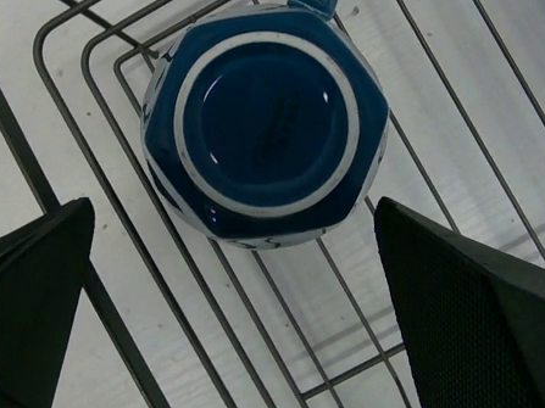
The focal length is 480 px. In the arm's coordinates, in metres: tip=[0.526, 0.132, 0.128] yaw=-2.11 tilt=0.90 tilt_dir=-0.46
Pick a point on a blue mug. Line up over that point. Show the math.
Blue mug: pixel (262, 129)
Spot straight below the gripper: (230, 201)
Gap right in the image ≈ 0.010 m
Gap up in the image ≈ 0.021 m
Image right, in the arm's axes = (cos(yaw), sin(yaw)) = (cos(-2.11), sin(-2.11)) = (-0.513, -0.858)
Image up, in the arm's axes = (-sin(yaw), cos(yaw)) = (0.858, -0.513)
Move = gap right * image right + gap up * image up = 0.010 * (-0.513, -0.858) + 0.021 * (0.858, -0.513) = (0.013, -0.019) m
Target = tip + move = (0.526, 0.132) + (0.013, -0.019) = (0.539, 0.113) m
Length of the move = sqrt(0.013^2 + (-0.019)^2) = 0.023 m
Lined up before the move (within 0.02 m)? 0.023 >= 0.02, so no
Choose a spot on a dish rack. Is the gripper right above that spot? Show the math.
Dish rack: pixel (6, 123)
Spot straight below the gripper: (230, 201)
Gap right in the image ≈ -0.070 m
Gap up in the image ≈ 0.024 m
Image right, in the arm's axes = (cos(yaw), sin(yaw)) = (cos(-2.11), sin(-2.11)) = (-0.513, -0.858)
Image up, in the arm's axes = (-sin(yaw), cos(yaw)) = (0.858, -0.513)
Move = gap right * image right + gap up * image up = -0.070 * (-0.513, -0.858) + 0.024 * (0.858, -0.513) = (0.057, 0.048) m
Target = tip + move = (0.526, 0.132) + (0.057, 0.048) = (0.583, 0.180) m
Length of the move = sqrt(0.057^2 + 0.048^2) = 0.075 m
Lined up (within 0.02 m)? 0.075 >= 0.02, so no
